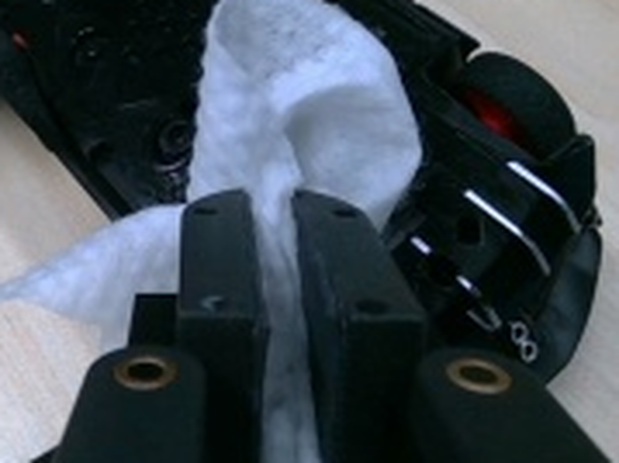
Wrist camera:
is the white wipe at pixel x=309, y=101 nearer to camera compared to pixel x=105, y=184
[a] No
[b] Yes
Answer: b
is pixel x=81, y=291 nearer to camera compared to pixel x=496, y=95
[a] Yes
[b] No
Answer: a
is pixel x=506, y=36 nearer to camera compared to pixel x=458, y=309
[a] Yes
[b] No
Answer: b
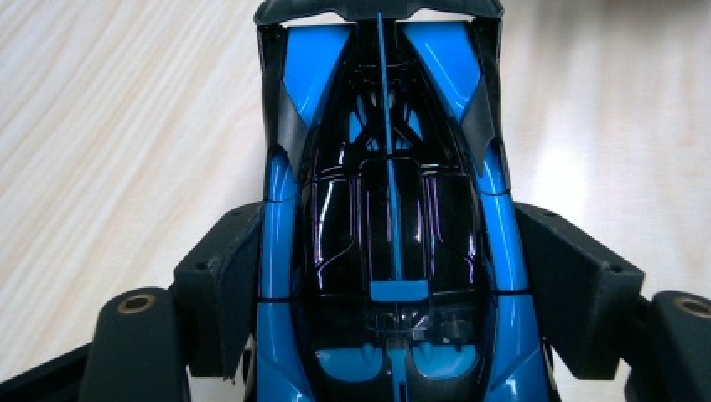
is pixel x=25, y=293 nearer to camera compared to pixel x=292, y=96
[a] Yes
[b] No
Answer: b
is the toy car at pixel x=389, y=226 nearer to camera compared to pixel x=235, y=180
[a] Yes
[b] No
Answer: a
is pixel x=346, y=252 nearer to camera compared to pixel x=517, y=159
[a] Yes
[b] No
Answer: a
